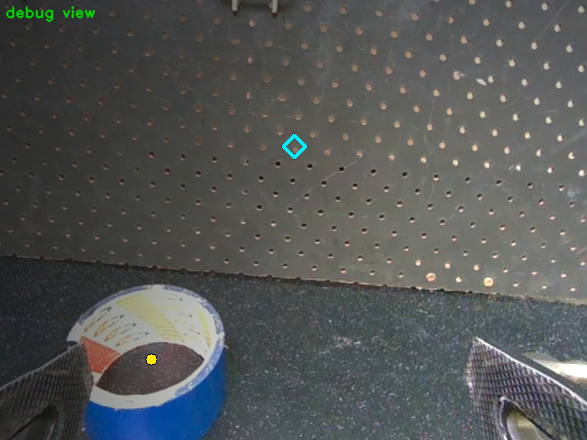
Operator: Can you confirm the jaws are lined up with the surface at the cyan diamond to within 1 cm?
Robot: no
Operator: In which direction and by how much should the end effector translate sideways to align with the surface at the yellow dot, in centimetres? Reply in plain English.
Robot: Looks like 9.1 cm to the left.
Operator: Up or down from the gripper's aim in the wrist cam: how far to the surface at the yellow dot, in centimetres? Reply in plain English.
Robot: About 14.0 cm down.
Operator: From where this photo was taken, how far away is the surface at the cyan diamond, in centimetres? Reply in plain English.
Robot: I'd estimate 31.5 cm.
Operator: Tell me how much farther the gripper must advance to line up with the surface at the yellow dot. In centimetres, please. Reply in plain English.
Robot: The surface at the yellow dot is 12.4 cm ahead.
